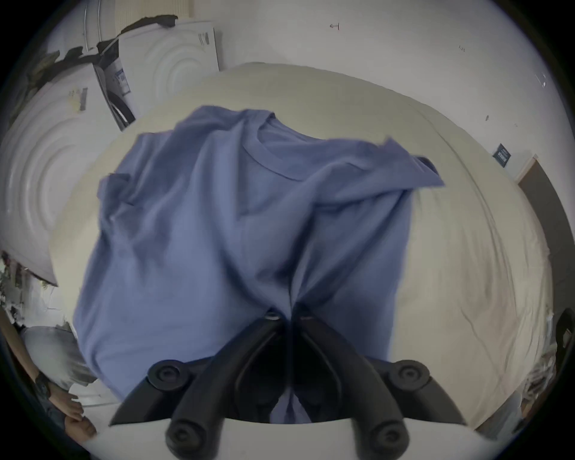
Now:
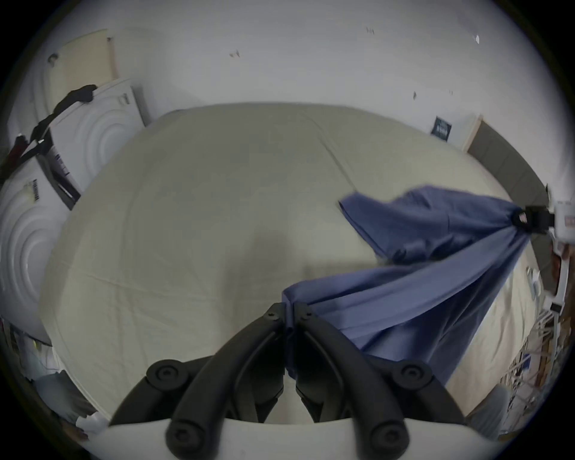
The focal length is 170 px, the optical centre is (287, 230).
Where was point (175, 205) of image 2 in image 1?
[341, 129]
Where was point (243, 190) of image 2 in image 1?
[411, 141]
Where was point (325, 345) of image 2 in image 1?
on the gripper
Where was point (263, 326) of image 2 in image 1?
on the gripper
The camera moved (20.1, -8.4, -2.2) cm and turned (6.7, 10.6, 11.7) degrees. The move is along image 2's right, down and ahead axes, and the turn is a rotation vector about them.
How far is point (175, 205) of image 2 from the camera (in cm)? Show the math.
Same point in image 1: (341, 129)
Lens distortion: too large to triangulate
Depth ≈ 25.2 cm
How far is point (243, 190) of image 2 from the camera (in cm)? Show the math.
Same point in image 1: (411, 141)
Lens distortion: too large to triangulate
Depth ≈ 27.4 cm
